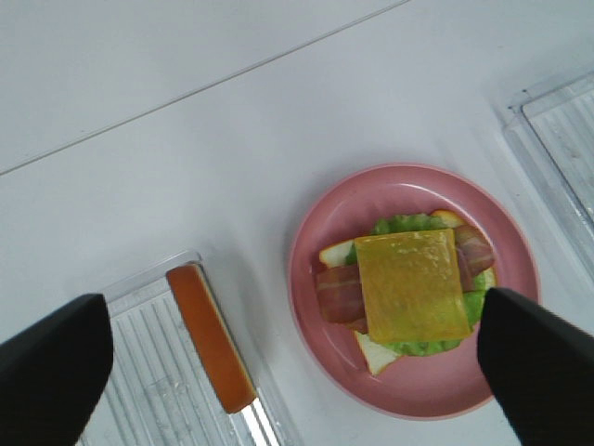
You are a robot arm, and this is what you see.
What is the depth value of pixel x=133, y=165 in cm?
Roughly 43.6 cm from the viewpoint.
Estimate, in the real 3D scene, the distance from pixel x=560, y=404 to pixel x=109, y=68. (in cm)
About 47.1 cm apart.
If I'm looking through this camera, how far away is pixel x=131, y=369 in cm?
About 39.6 cm.
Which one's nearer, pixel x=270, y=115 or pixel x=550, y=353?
Pixel x=550, y=353 is closest.
